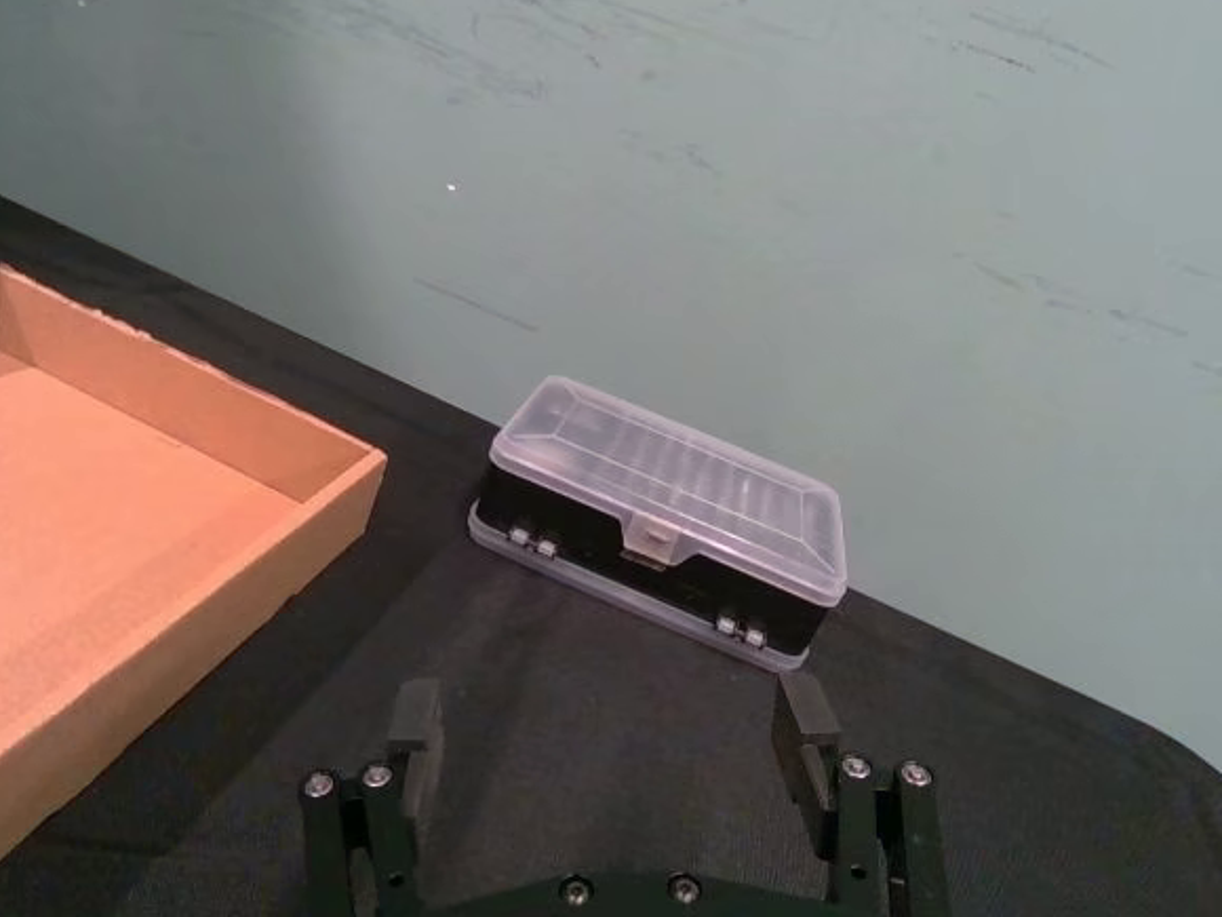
- Give me the longest visible dimension of the box at pixel (x=612, y=496). Measure in mm.
- Estimated 151mm.
- Looking at this photo, what's the depth of the box at pixel (x=612, y=496) in mm?
- Depth: 335mm.
